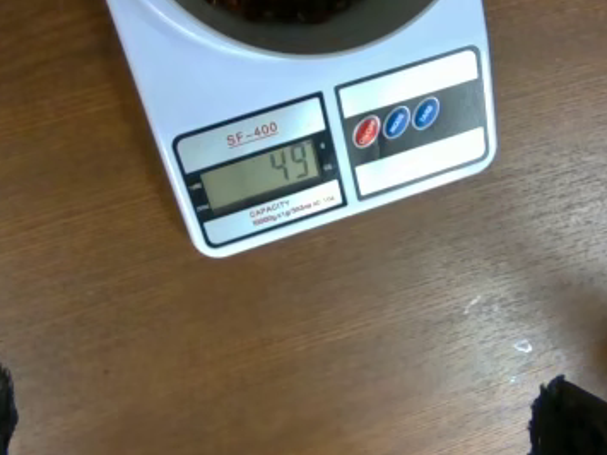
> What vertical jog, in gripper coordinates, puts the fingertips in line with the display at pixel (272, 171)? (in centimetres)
down by 2.2cm
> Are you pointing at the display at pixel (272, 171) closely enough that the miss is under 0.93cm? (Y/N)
N
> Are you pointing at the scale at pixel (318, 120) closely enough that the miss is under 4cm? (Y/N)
Y
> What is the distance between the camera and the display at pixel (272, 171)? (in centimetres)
24.9cm
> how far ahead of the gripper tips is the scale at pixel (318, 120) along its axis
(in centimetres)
16.7cm
